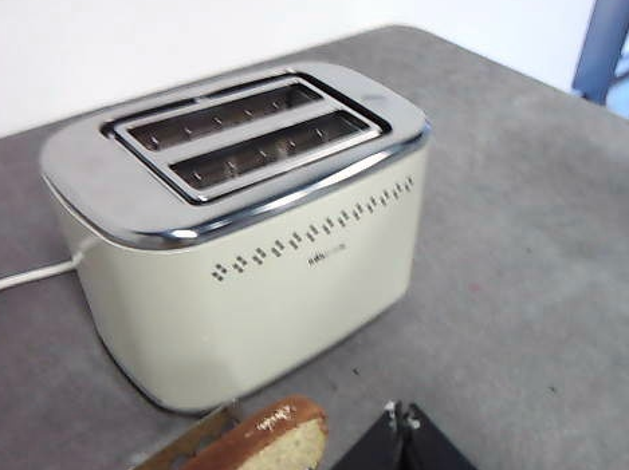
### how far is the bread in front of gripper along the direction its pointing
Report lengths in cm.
12.4

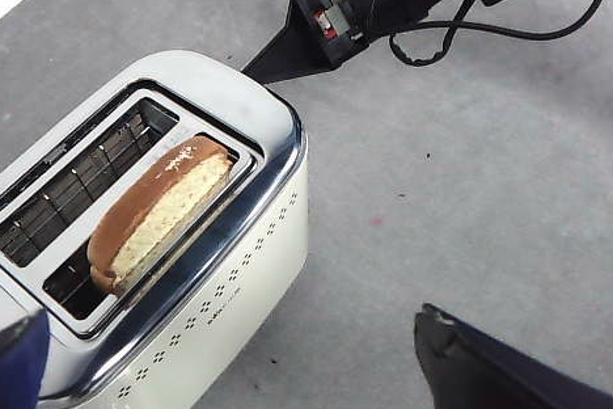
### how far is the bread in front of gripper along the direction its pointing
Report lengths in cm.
19.1

